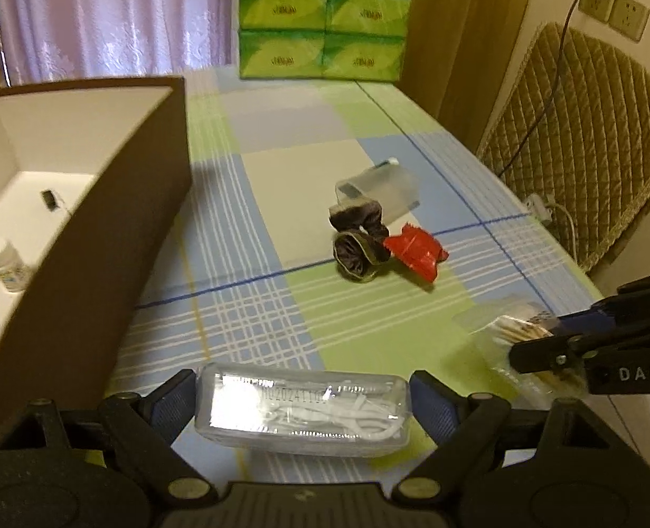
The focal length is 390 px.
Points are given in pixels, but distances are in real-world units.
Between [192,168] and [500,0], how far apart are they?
818 mm

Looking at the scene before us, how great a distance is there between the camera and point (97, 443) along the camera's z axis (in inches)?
3.12

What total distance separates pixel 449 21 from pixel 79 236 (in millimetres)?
840

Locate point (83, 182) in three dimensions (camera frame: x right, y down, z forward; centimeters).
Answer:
(-26.1, -9.1, 36.4)

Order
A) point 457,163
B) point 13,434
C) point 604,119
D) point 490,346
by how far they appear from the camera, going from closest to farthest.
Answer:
1. point 13,434
2. point 490,346
3. point 457,163
4. point 604,119

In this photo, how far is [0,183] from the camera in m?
0.335

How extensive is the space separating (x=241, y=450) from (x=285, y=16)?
1.854 feet

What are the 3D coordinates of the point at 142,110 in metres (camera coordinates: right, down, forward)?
(-0.168, -0.145, 0.319)

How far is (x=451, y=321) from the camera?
0.312 m

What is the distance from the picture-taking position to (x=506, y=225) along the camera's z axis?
411 millimetres

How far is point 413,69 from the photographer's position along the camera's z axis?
77.5 centimetres

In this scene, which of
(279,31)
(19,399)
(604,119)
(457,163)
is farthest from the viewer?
(604,119)

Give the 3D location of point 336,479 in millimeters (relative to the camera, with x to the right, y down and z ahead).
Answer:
(8, 132, 217)

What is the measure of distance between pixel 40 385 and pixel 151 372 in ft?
0.327

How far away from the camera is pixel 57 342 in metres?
0.169

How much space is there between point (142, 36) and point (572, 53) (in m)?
1.330

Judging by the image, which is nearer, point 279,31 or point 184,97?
point 184,97

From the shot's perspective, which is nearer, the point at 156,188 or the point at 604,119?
the point at 156,188

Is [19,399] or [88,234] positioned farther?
[88,234]

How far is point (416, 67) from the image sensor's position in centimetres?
77.3

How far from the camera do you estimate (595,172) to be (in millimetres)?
671

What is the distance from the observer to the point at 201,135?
0.446 meters

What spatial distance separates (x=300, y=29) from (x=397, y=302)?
1.483 feet
